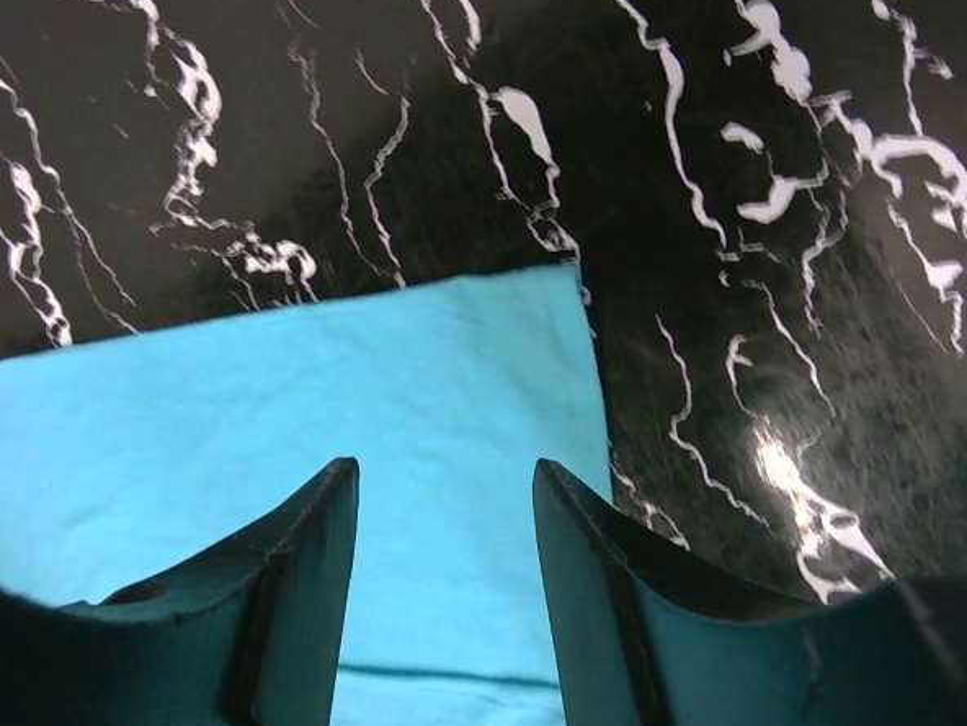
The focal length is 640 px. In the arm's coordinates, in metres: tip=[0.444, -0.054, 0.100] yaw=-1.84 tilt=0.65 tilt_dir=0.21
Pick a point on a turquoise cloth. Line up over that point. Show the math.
Turquoise cloth: at (90, 465)
Where the gripper would land: (527, 373)
Gap right in the image ≈ -0.225 m
Gap up in the image ≈ -0.066 m
Image right, in the arm's axes = (cos(yaw), sin(yaw)) = (cos(-1.84), sin(-1.84)) = (-0.266, -0.964)
Image up, in the arm's axes = (-sin(yaw), cos(yaw)) = (0.964, -0.266)
Move = gap right · image right + gap up · image up = -0.225 · (-0.266, -0.964) + (-0.066) · (0.964, -0.266) = (-0.004, 0.234) m
Goal = tip + move = (0.444, -0.054) + (-0.004, 0.234) = (0.440, 0.180) m
Length of the move = √((-0.004)² + 0.234²) = 0.234 m
Lined up to begin with (within 0.02 m)? 0.234 ≥ 0.02, so no
